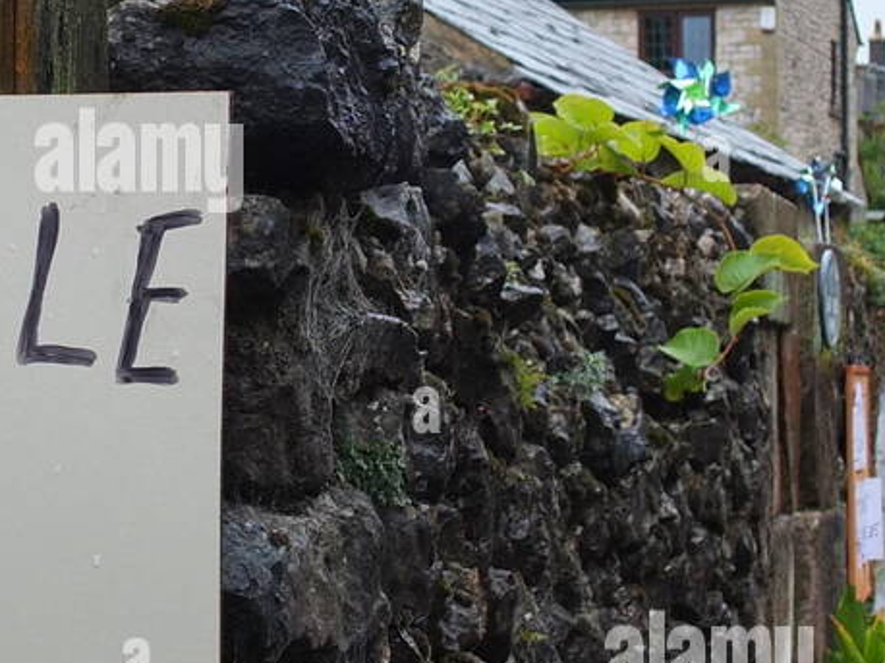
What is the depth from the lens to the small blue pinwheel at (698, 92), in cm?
675.0
